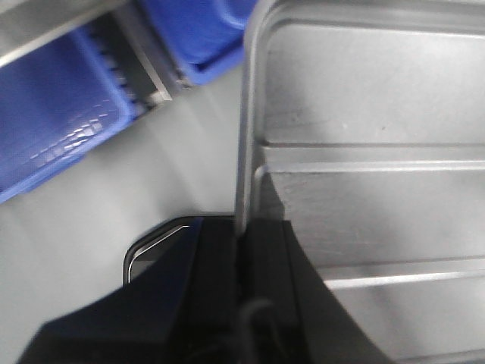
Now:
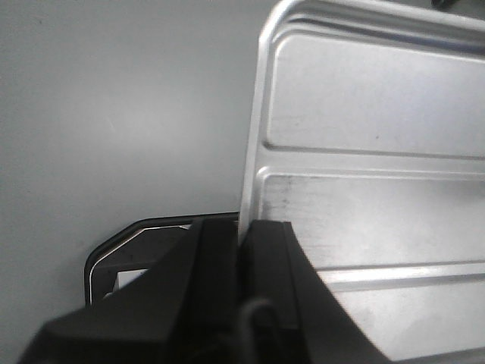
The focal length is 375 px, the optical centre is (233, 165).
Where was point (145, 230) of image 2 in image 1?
[182, 227]
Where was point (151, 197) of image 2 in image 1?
[188, 195]
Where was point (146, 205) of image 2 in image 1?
[183, 203]
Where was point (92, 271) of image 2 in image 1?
[130, 266]
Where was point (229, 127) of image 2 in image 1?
hidden
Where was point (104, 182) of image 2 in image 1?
[142, 179]
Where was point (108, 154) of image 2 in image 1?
[148, 152]
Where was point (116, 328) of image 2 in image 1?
on the gripper
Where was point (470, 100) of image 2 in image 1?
out of view
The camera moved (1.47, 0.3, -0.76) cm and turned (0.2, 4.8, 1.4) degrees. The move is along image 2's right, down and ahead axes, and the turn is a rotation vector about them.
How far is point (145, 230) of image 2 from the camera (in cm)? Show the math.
In image 1: (182, 227)
Lens distortion: small
Corrected for the turn = (182, 227) rotated by (-0.2, -4.8, -1.4) degrees = (151, 231)
Shift in x = 151 - 145 = 6 px, too small to triangulate
Depth by eye: about 84.5 cm
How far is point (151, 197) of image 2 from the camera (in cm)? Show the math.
In image 1: (188, 195)
Lens distortion: small
Corrected for the turn = (188, 195) rotated by (-0.2, -4.8, -1.4) degrees = (156, 198)
Shift in x = 156 - 151 = 5 px, too small to triangulate
Depth by eye: about 99.7 cm
